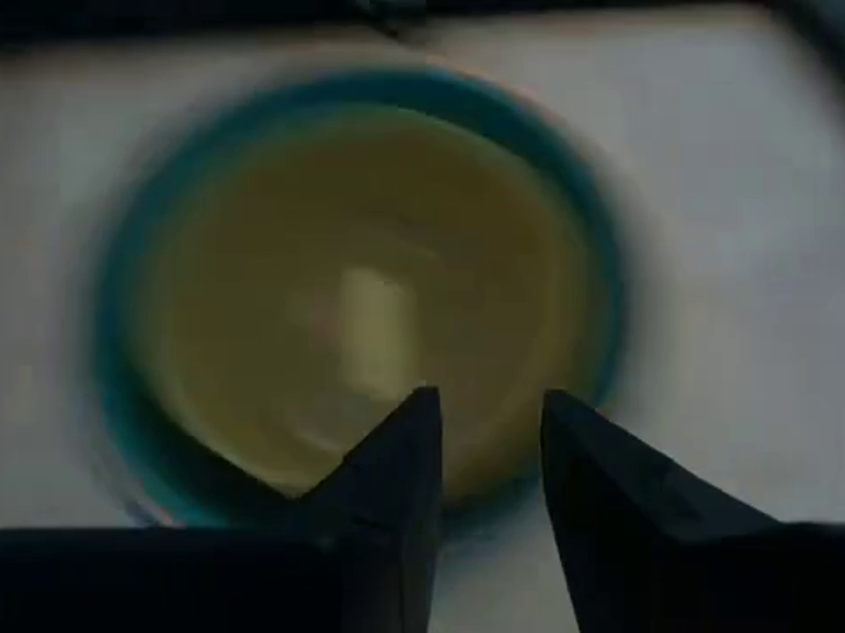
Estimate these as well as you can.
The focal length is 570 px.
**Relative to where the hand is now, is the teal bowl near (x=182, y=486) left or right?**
Left

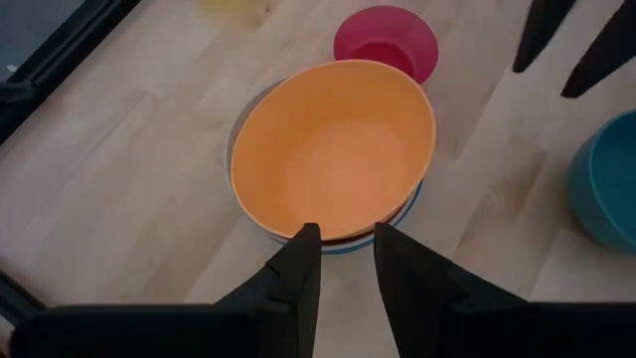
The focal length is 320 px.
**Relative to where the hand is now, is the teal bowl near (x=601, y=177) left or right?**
Right

